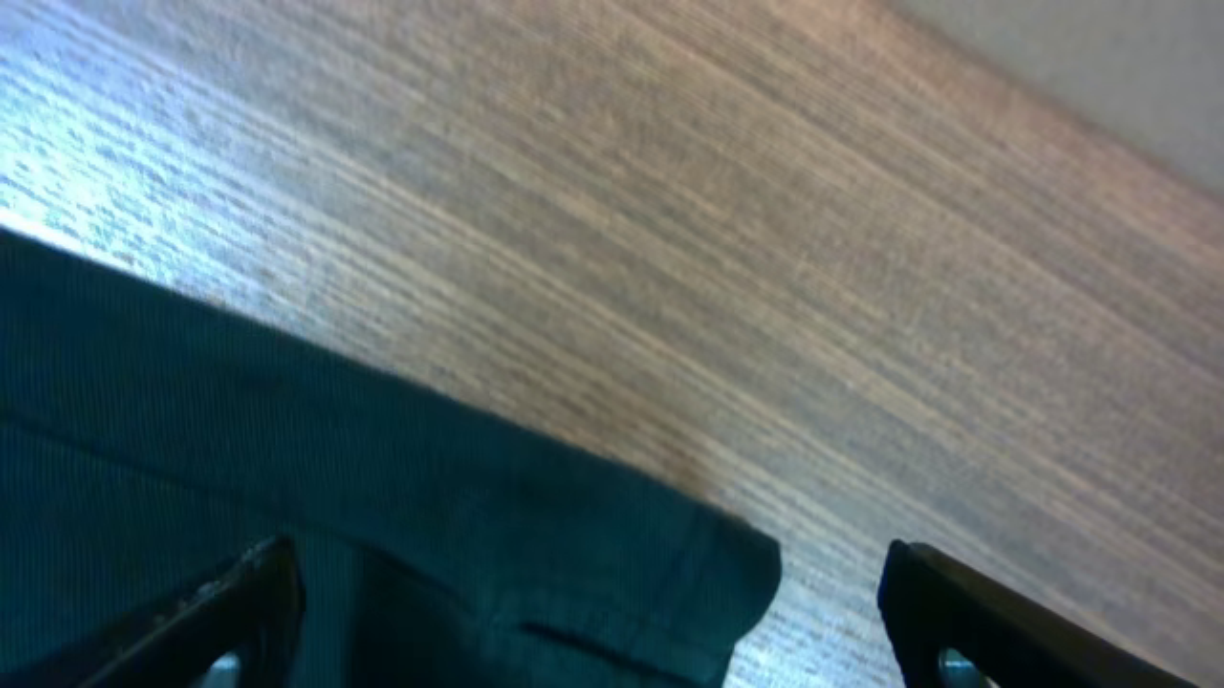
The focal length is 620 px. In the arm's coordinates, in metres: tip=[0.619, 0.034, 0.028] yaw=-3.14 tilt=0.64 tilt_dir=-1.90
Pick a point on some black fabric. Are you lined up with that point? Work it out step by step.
Black fabric: pixel (511, 566)
Spot straight below the gripper: (569, 539)
Error right in the picture ≈ -0.011 m
Error up in the picture ≈ -0.005 m
Picture right, in the arm's axes = (cos(yaw), sin(yaw)) = (cos(-3.14), sin(-3.14)) = (-1.000, -0.002)
Picture up, in the arm's axes = (-sin(yaw), cos(yaw)) = (0.002, -1.000)
Move = error right · picture right + error up · picture up = -0.011 · (-1.000, -0.002) + (-0.005) · (0.002, -1.000) = (0.011, 0.005) m
New position = tip + move = (0.619, 0.034) + (0.011, 0.005) = (0.630, 0.039) m
Length of the move = √(0.011² + 0.005²) = 0.012 m
Lined up (within 0.02 m)? 0.012 < 0.02, so yes
